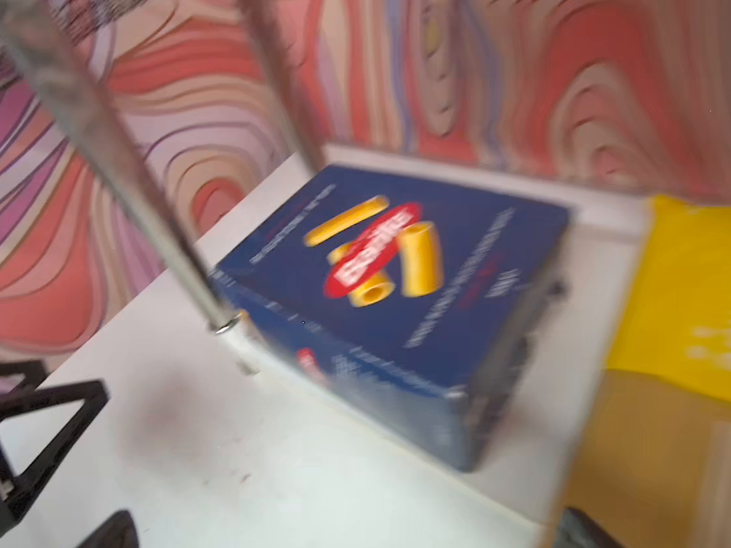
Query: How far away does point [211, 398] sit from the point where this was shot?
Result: 0.41 meters from the camera.
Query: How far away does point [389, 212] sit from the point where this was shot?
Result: 0.31 meters from the camera.
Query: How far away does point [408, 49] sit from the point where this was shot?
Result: 0.56 meters from the camera.
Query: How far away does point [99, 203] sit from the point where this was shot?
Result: 0.55 meters from the camera.
